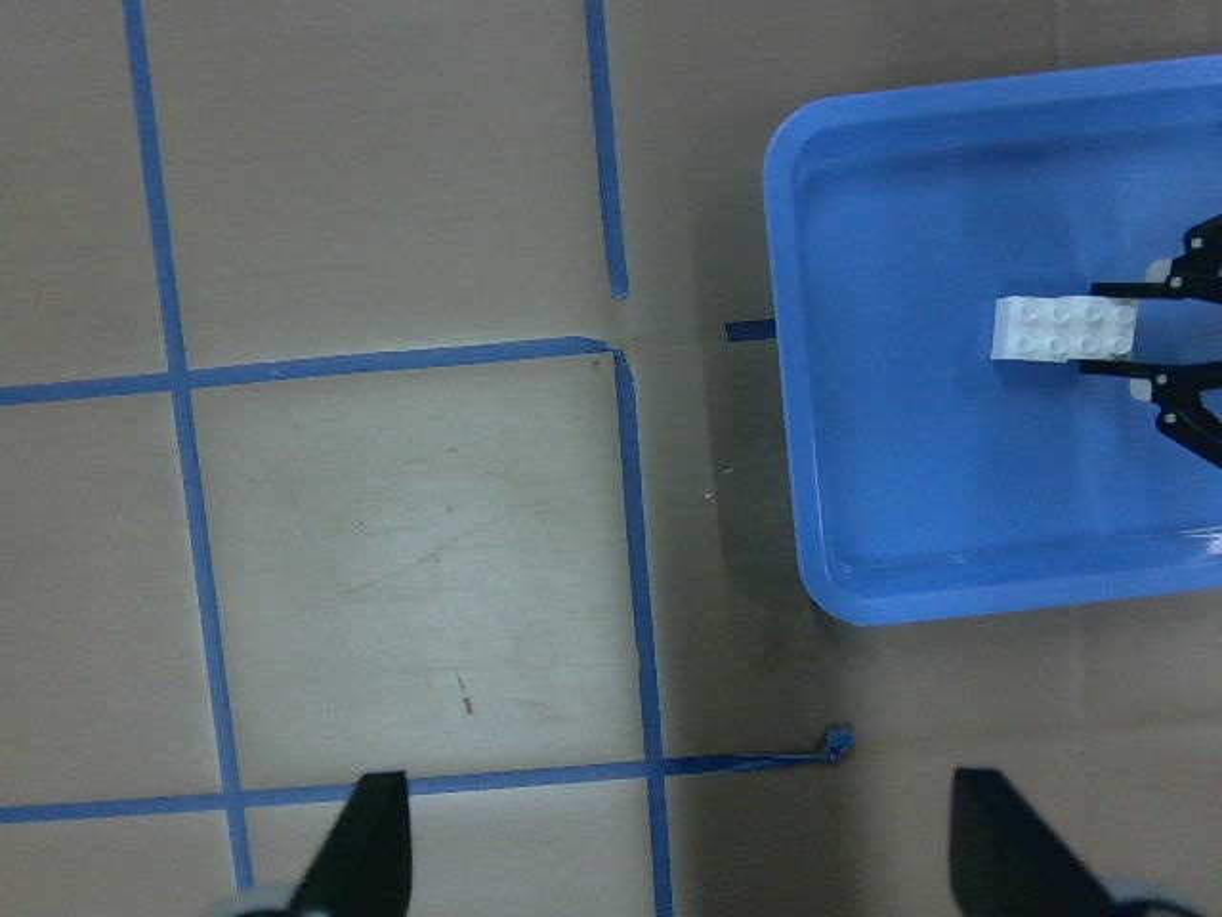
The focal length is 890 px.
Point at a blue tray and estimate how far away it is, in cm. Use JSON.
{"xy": [965, 482], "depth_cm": 48.2}
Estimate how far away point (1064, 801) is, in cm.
49.9
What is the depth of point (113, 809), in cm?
50.5
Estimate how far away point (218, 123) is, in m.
0.47
